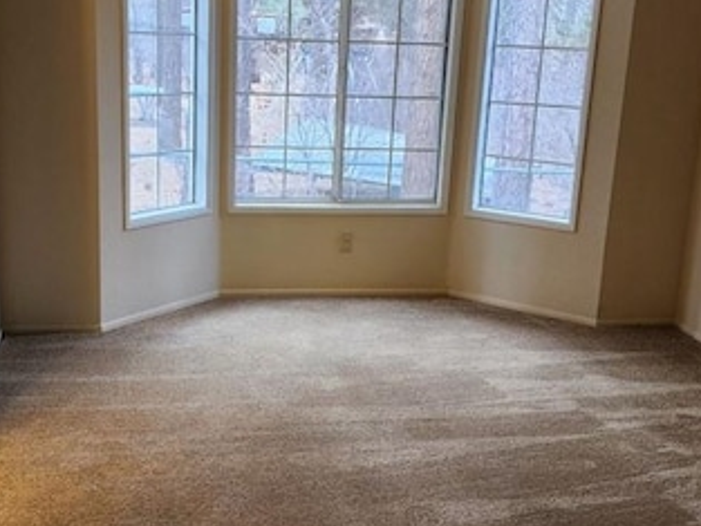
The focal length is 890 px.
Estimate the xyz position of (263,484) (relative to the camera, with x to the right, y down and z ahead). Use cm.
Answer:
(-28, 70, 281)

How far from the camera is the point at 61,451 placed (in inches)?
117

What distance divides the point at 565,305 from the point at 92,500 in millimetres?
2790

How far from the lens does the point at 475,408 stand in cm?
349

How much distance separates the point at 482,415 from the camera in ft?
11.3

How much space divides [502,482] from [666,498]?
51cm

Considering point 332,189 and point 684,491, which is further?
point 332,189

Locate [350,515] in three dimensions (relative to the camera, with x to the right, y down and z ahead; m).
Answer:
(0.00, 0.75, 2.66)

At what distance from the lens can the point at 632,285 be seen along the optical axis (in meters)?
4.57

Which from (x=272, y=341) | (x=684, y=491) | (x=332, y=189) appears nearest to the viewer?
(x=684, y=491)

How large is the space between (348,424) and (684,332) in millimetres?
2101

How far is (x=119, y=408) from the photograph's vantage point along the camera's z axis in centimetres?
331

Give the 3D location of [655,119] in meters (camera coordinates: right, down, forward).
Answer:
(1.47, -0.70, 4.36)

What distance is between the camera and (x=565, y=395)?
3.66 metres

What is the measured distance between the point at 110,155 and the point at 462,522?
2.34 m

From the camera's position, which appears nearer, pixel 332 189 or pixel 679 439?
pixel 679 439

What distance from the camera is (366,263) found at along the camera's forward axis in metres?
4.97

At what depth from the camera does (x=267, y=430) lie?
10.5ft

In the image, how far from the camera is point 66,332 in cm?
411

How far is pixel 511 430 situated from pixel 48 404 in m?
1.74

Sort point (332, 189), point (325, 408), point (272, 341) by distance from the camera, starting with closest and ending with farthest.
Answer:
point (325, 408) → point (272, 341) → point (332, 189)

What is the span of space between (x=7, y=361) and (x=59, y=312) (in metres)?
0.43
